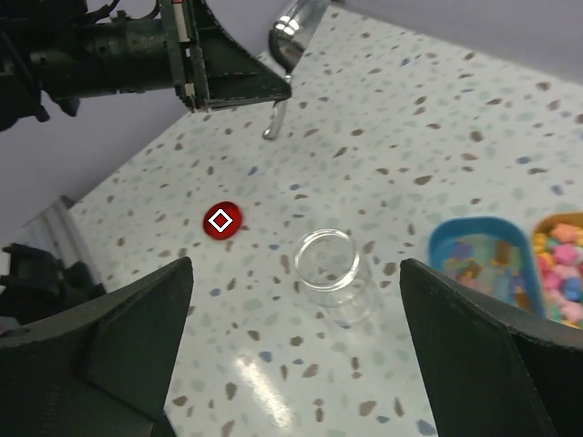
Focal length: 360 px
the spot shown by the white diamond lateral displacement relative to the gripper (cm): 12.1 to the left
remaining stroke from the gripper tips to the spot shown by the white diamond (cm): 28.4
